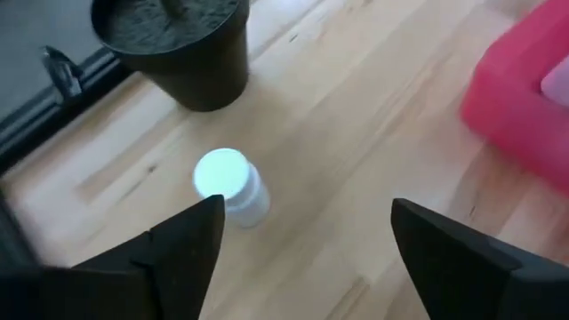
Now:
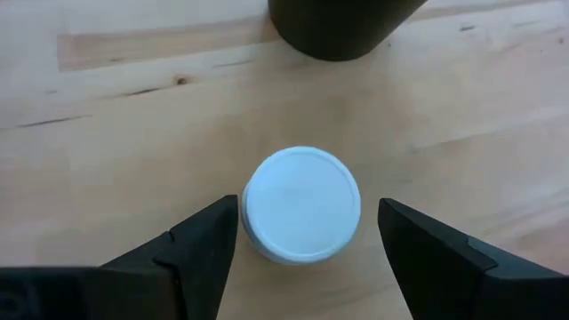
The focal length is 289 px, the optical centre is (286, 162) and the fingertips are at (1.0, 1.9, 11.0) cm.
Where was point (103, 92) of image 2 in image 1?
[113, 202]
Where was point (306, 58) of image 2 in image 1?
[212, 112]
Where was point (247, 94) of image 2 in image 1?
[191, 153]
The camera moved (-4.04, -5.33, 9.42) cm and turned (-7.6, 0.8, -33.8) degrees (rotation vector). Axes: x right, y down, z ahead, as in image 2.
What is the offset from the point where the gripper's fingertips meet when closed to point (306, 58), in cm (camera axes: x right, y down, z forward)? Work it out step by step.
Match in image 1: (212, 112)
Lens distortion: small
Without the rotation = (212, 112) rotated by (7.6, -0.8, 33.8) degrees = (258, 37)
Parallax in x = 258 - 306 = -48 px
Pixels from centre = 258 - 286 = -28 px
Depth = (focal length * move right - pixels from centre * move ahead) / parallax = (289 * (-4.04) - (-28) * 9.42) / (-48) = (-1167.56 - (-263.76)) / (-48) = -903.8 / (-48) = 18.8 cm
Right of the camera = (x - centre x) * depth / focal length = (306 - 286) * 18.8 / 289 = 1.3 cm
Down from the camera = (y - centre y) * depth / focal length = (58 - 162) * 18.8 / 289 = -6.8 cm
From the fingertips = (right, down, depth) - fingertips = (1.3, -6.8, 18.8) - (1.0, 1.9, 11.0) = (0.3, -8.7, 7.8) cm
Is that point where the fingertips would close? no
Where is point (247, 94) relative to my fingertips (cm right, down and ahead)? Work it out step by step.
Match in image 1: (191, 153)
Lens distortion: small
Without the rotation = (191, 153) rotated by (7.6, -0.8, 33.8) degrees = (217, 62)
Parallax in y = 62 - 94 = -32 px
Pixels from centre = 62 - 162 = -100 px
Depth = (focal length * move down - pixels from centre * move ahead) / parallax = (289 * (-5.33) - (-100) * 9.42) / (-32) = (-1540.37 - (-942)) / (-32) = -598.37 / (-32) = 18.7 cm
Right of the camera = (x - centre x) * depth / focal length = (247 - 286) * 18.7 / 289 = -2.5 cm
Down from the camera = (y - centre y) * depth / focal length = (94 - 162) * 18.7 / 289 = -4.4 cm
From the fingertips = (right, down, depth) - fingertips = (-2.5, -4.4, 18.7) - (1.0, 1.9, 11.0) = (-3.5, -6.3, 7.7) cm
Is that point where the fingertips would close? no
